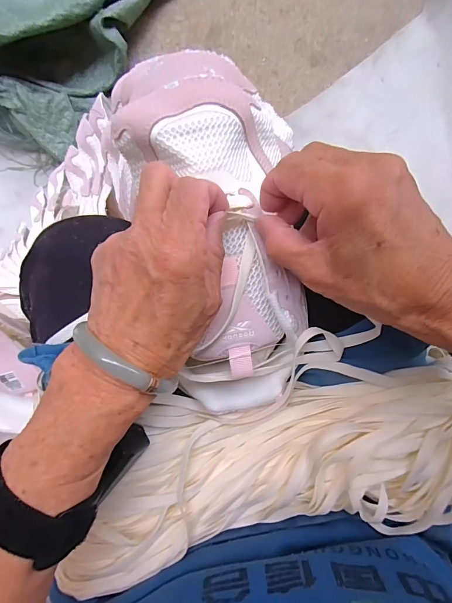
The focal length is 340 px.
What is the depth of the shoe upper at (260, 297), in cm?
24.3
